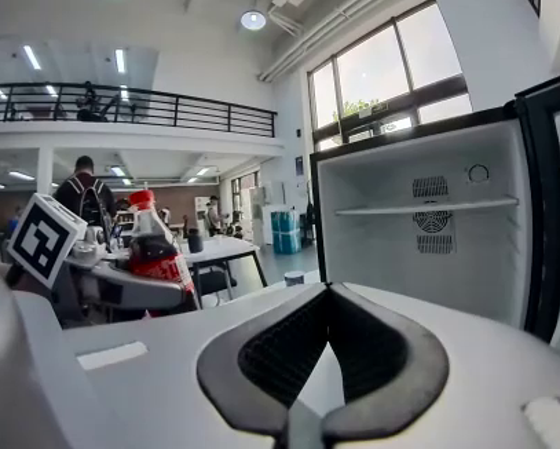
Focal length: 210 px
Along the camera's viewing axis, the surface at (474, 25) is 1.16 metres out.
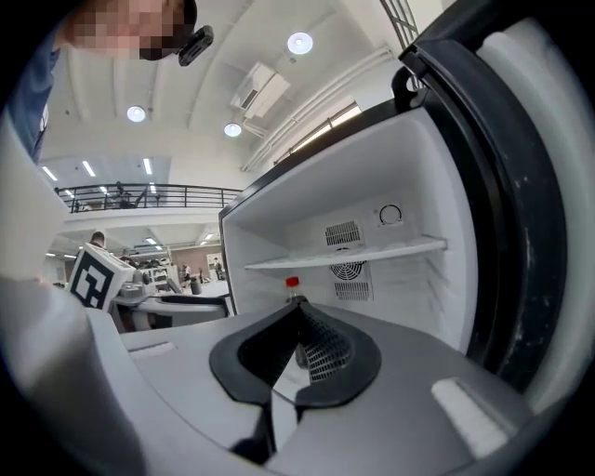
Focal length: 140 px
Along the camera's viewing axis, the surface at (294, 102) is 3.19 metres out.
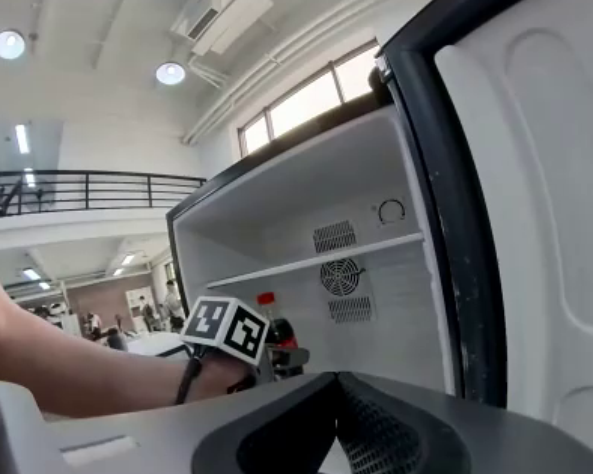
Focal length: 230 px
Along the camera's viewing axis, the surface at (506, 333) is 0.08 metres out.
